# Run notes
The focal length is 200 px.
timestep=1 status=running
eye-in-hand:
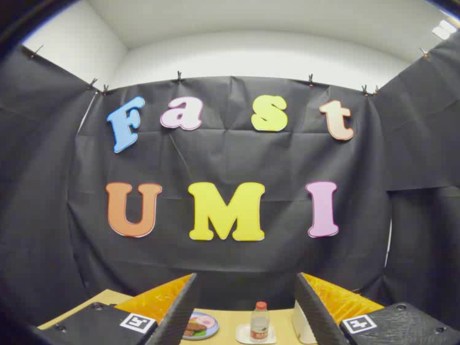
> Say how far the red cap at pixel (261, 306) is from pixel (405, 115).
49.9 in
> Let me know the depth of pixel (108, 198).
35.8 in
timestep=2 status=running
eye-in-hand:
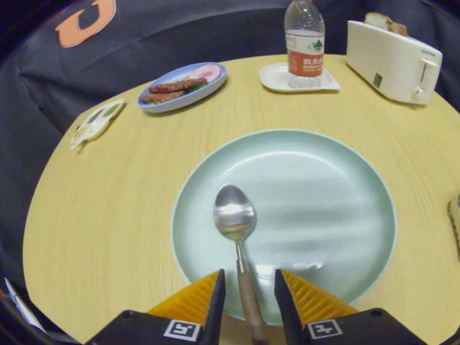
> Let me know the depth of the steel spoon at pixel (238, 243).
6.5 in
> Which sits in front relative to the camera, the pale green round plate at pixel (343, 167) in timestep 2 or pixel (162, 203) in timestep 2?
The pale green round plate at pixel (343, 167) in timestep 2
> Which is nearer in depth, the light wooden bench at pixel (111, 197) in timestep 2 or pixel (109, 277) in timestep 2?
Pixel (109, 277) in timestep 2
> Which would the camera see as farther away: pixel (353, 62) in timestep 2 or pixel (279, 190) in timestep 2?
Pixel (353, 62) in timestep 2
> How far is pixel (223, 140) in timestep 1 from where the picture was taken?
38.8 in
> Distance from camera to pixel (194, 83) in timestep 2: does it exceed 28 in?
No
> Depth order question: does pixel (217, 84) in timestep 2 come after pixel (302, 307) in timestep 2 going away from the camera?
Yes
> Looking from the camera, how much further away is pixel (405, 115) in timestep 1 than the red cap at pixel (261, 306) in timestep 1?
12.0 in
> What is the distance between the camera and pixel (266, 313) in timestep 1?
16.7 in
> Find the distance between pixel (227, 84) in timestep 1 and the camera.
43.3 in
